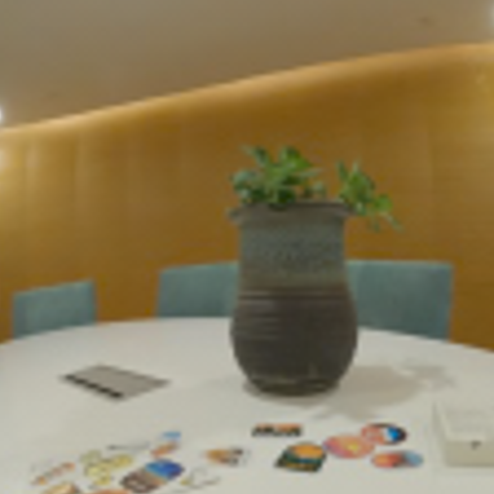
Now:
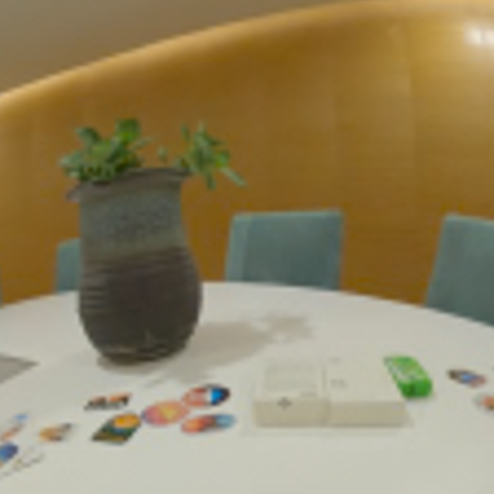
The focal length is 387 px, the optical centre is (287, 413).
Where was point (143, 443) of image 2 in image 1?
[333, 473]
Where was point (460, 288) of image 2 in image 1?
out of view
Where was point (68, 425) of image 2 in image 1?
[239, 449]
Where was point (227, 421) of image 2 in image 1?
[415, 458]
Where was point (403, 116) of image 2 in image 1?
out of view
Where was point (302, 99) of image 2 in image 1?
[399, 146]
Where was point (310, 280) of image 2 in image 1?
[421, 330]
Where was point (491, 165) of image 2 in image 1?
out of view
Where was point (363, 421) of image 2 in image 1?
out of view
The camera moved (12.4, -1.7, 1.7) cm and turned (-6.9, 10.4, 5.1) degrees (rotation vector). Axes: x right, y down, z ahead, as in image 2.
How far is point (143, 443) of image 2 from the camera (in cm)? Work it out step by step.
Same point in image 1: (333, 473)
Lens distortion: too large to triangulate
Depth by eye: about 36.2 cm
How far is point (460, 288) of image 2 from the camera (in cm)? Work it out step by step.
Same point in image 1: out of view, so can't triangulate
Depth by eye: about 105.2 cm
